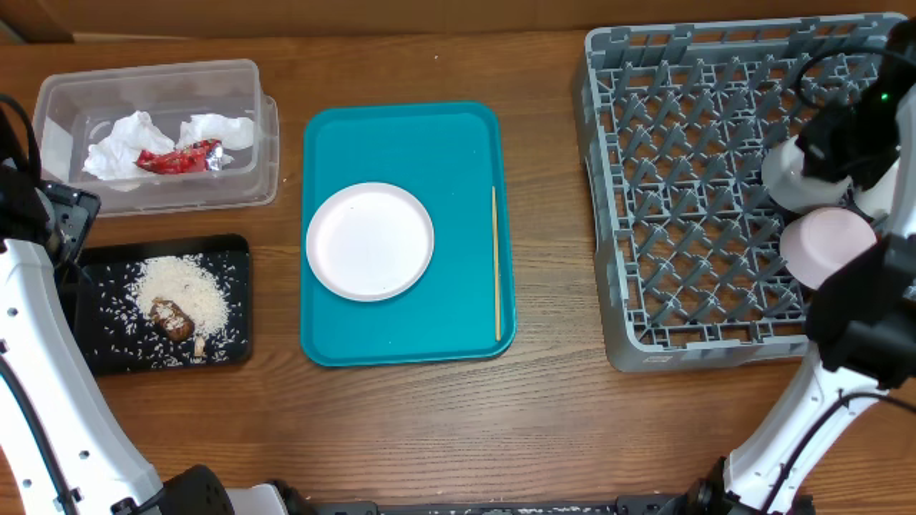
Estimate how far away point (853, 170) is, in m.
0.738
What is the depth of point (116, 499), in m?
0.372
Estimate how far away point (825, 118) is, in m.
0.752
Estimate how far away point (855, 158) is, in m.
0.725
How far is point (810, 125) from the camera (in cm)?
74.9
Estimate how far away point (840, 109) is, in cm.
75.5
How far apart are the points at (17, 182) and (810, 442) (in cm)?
67.8
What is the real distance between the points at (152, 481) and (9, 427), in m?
0.086
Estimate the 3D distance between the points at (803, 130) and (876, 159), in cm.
8.8
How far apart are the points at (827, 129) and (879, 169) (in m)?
0.072
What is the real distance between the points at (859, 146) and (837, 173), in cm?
5.8
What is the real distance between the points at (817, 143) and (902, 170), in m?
0.184
